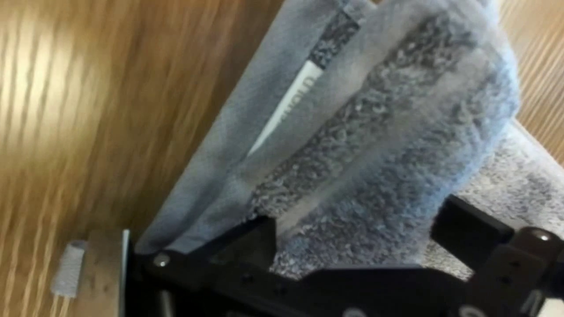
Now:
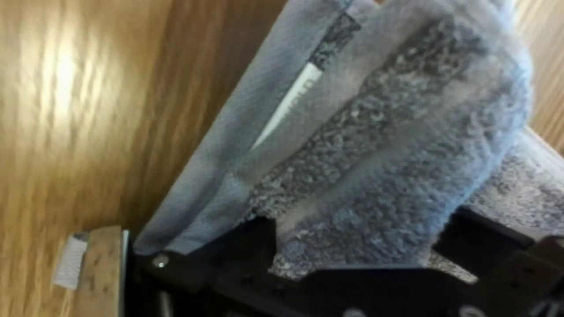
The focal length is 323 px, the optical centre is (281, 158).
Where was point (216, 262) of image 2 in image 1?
on the gripper
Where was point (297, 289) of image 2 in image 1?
on the gripper
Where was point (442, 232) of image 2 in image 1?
moved
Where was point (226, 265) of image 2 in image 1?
on the gripper
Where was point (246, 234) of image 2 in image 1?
on the gripper
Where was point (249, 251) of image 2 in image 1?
on the gripper
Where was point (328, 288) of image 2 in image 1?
on the gripper
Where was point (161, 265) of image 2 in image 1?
on the gripper
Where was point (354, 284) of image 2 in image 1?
on the gripper
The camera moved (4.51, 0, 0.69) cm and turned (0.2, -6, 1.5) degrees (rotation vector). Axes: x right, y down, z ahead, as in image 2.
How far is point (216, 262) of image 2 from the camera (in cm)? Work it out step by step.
Match in image 1: it moves with the camera, so can't triangulate
Depth ≈ 10.1 cm
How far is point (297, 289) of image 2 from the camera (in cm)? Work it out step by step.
Match in image 1: it moves with the camera, so can't triangulate
Depth ≈ 7.8 cm
